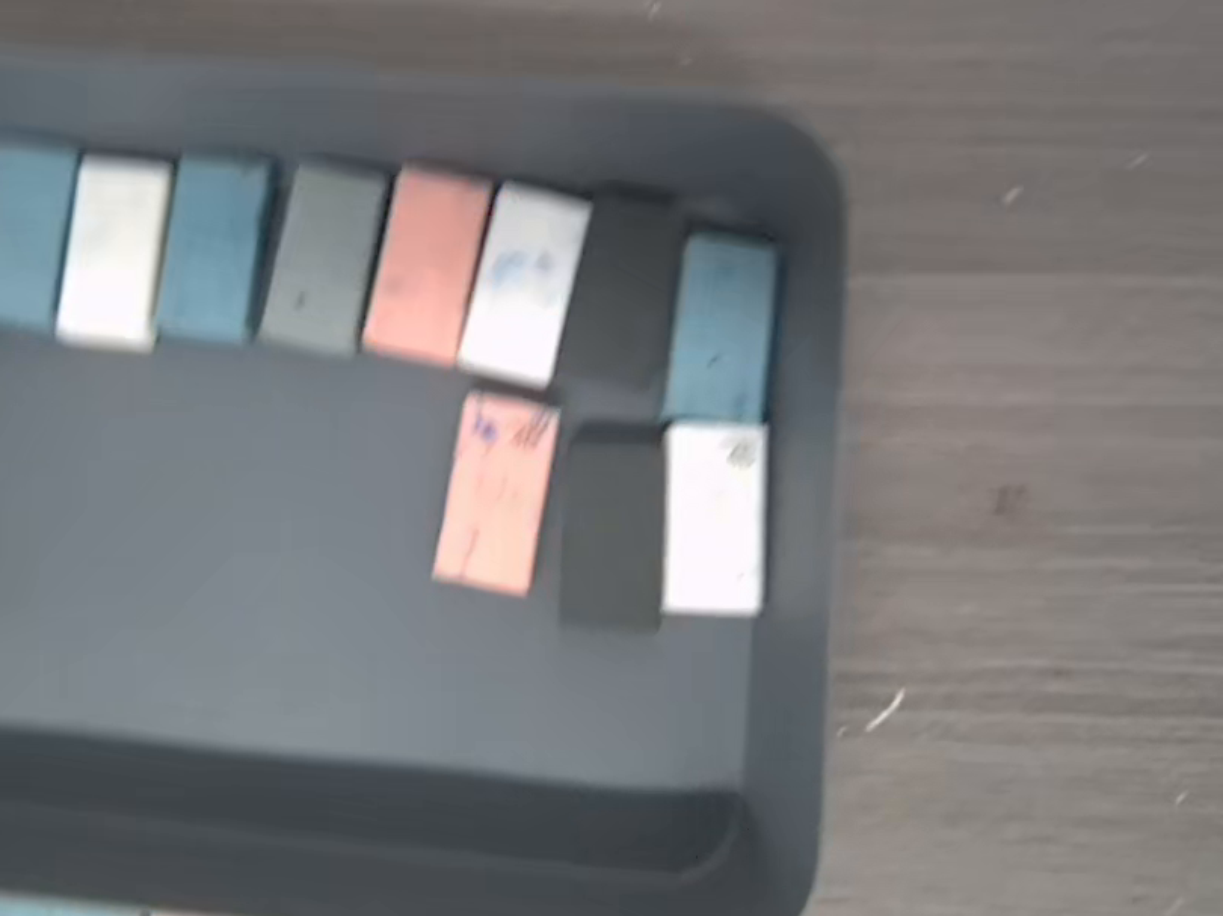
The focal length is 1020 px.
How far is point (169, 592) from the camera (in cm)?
27.1
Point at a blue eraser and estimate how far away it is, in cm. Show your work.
Pixel: (719, 367)
Endpoints: (713, 420), (733, 235)
Size in pixels = sqrt((733 - 713)**2 + (420 - 235)**2) = 186 px
True size ~ 4.5 cm
Distance from the camera = focal length * true size / size in pixels = 1020 * 4.5 / 186 = 24.7 cm
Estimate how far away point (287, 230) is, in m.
0.267
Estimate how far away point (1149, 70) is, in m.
0.276
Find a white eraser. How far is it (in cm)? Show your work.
Pixel: (538, 222)
Endpoints: (500, 380), (545, 190)
Size in pixels = sqrt((545 - 500)**2 + (380 - 190)**2) = 195 px
True size ~ 4.8 cm
Distance from the camera = focal length * true size / size in pixels = 1020 * 4.8 / 195 = 25.1 cm
